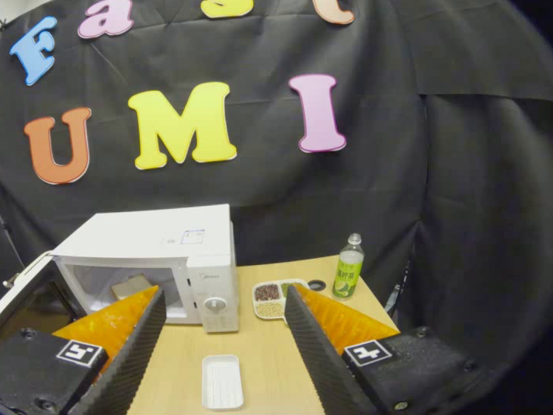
**Question:** What's the camera's distance to the food located at column 130, row 287 in cm? A rough figure will do.
**Answer:** It's 55 cm away.

**Question:** what is distance of the surface at column 32, row 180 to the camera
Use cm. A rough figure will do.
**Answer:** It's about 64 cm away.

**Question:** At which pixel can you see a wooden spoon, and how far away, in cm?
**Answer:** I don't see any wooden spoon in this image.

**Question:** Point to a microwave.
**Answer:** column 153, row 242

